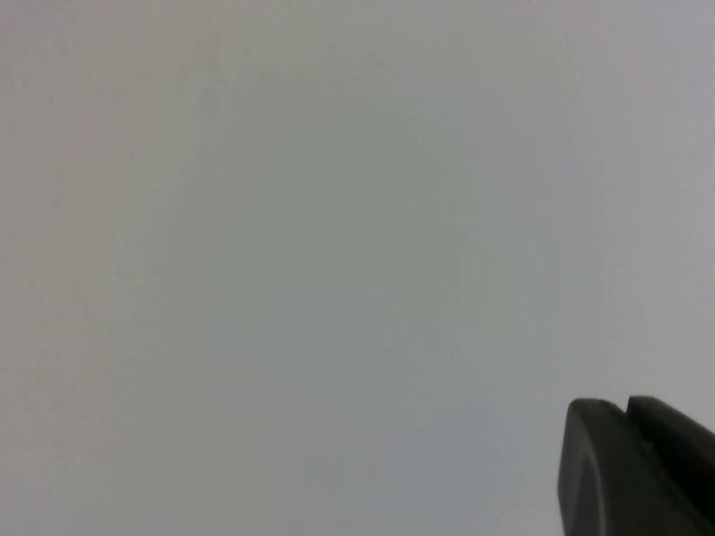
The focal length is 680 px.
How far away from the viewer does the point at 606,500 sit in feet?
0.27

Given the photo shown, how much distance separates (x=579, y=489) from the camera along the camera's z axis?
0.10m

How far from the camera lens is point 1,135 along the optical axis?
380mm

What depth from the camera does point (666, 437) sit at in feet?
0.32

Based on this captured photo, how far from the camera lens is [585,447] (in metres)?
0.10
